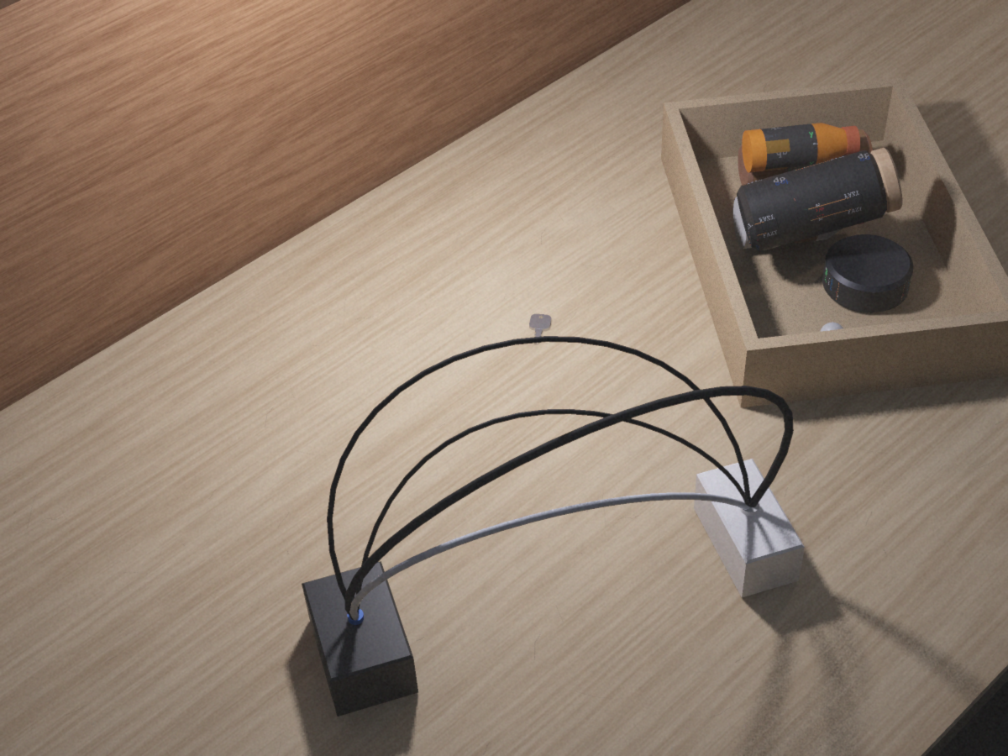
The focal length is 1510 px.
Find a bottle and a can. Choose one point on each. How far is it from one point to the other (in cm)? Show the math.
Bottle: at (796, 145), depth ≈ 153.5 cm
Can: at (867, 273), depth ≈ 146.6 cm
Offset across the image ≈ 14.6 cm
Depth offset = 153.5 - 146.6 = 6.9 cm
Straight-line distance = √(offset across the image² + depth offset²) = √(14.6² + 6.9²) = 16.1 cm
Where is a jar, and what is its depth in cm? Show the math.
Position in the image: (819, 198)
Edge pixels: (743, 220), (898, 176)
Size in pixels = √((898 - 743)² + (220 - 176)²) = 161 px
True size ≈ 15.1 cm
Depth = focal length × true size / size in pixels = 1510 × 15.1 / 161 = 141.6 cm
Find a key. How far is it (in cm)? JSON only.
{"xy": [539, 323], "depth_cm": 148.4}
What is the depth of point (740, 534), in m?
1.235
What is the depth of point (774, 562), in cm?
122.7
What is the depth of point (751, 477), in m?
1.277
